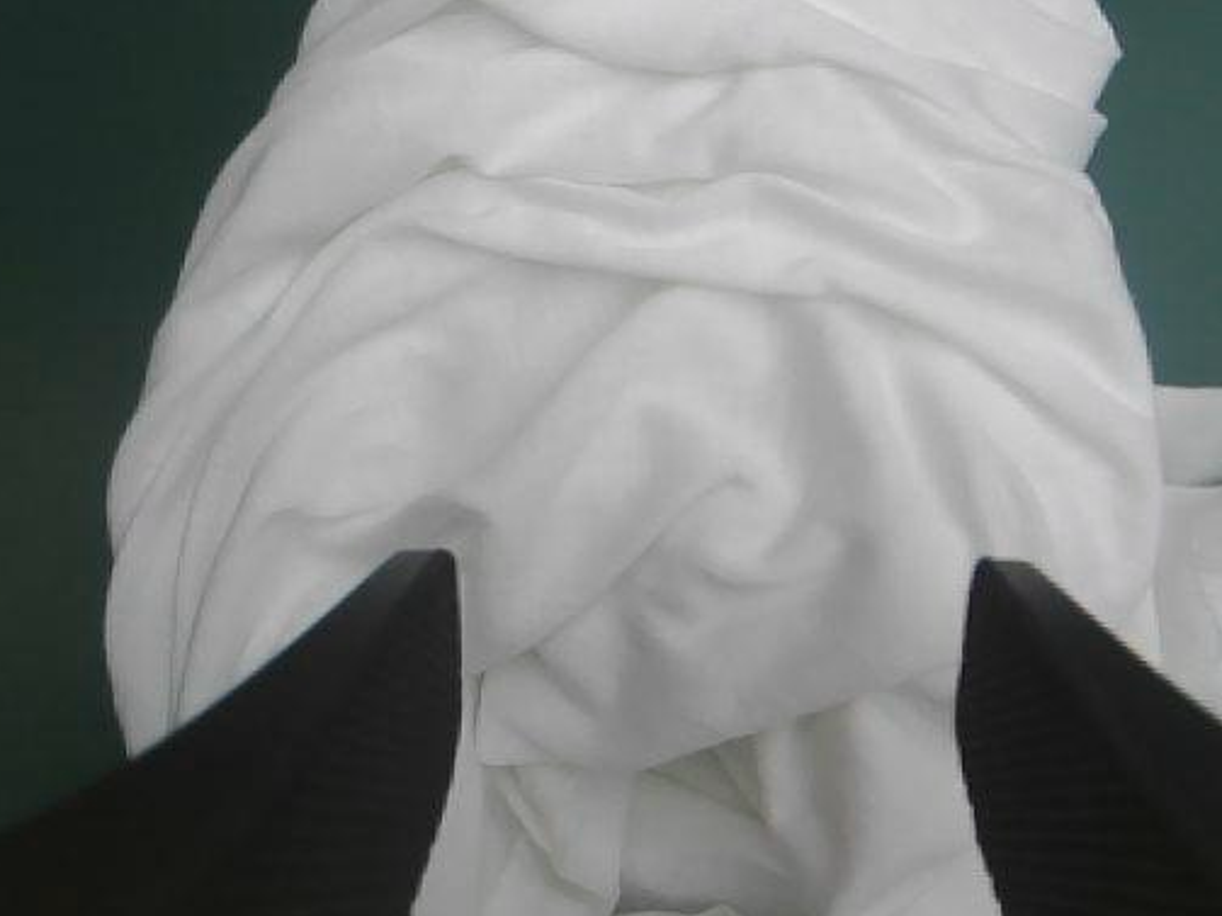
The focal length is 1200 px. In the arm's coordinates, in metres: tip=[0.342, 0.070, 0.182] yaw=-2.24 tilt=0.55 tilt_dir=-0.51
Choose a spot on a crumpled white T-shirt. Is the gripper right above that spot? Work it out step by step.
Crumpled white T-shirt: pixel (700, 285)
Where the gripper would land: (741, 609)
Error right in the picture ~ -0.007 m
Error up in the picture ~ 0.053 m
Picture right, in the arm's axes = (cos(yaw), sin(yaw)) = (cos(-2.24), sin(-2.24)) = (-0.620, -0.784)
Picture up, in the arm's axes = (-sin(yaw), cos(yaw)) = (0.784, -0.620)
Move = error right * picture right + error up * picture up = -0.007 * (-0.620, -0.784) + 0.053 * (0.784, -0.620) = (0.046, -0.027) m
Goal = tip + move = (0.342, 0.070) + (0.046, -0.027) = (0.388, 0.043) m
Length of the move = sqrt(0.046**2 + (-0.027)**2) = 0.053 m
Lined up (within 0.02 m)? 0.053 >= 0.02, so no
